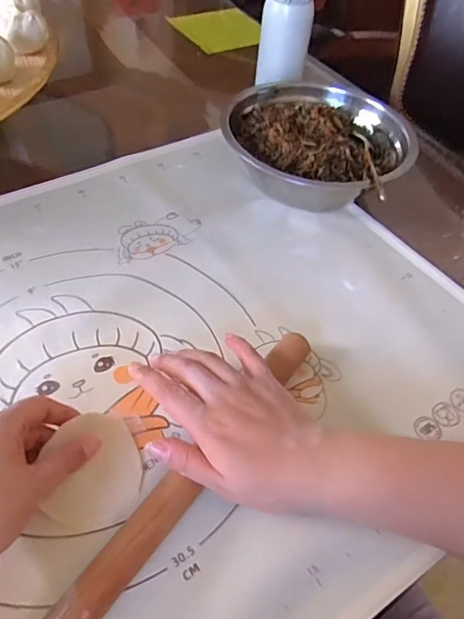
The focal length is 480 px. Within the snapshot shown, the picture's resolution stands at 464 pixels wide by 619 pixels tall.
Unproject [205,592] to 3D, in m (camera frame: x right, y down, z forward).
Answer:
(-0.016, 0.171, 0.291)

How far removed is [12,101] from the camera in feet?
1.348

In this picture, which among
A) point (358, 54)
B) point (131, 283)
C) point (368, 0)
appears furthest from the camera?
point (368, 0)

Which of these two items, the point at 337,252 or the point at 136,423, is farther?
the point at 337,252

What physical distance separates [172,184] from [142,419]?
28.8 centimetres

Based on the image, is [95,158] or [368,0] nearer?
[95,158]

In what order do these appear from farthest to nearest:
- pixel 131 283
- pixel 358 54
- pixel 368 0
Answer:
pixel 368 0 → pixel 358 54 → pixel 131 283

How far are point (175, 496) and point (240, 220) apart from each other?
29.2 cm

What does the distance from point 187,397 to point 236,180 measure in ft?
1.000

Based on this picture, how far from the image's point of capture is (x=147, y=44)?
29.83 inches

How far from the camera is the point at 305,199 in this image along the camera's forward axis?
51.5cm

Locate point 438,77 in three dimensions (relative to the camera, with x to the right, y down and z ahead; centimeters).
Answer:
(44.9, -50.4, 104.7)

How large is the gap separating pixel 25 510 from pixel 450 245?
465mm

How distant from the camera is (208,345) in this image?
0.409 metres

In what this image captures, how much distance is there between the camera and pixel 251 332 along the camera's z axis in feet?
1.382

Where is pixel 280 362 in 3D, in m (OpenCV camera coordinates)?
(0.038, 0.042, 0.379)

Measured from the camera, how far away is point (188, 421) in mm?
311

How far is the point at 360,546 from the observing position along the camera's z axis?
12.19 inches

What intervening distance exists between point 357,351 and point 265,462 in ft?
0.508

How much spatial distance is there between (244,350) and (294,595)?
0.532 ft

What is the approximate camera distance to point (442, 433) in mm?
370

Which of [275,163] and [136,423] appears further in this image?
[275,163]

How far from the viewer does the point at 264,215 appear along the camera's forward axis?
513mm
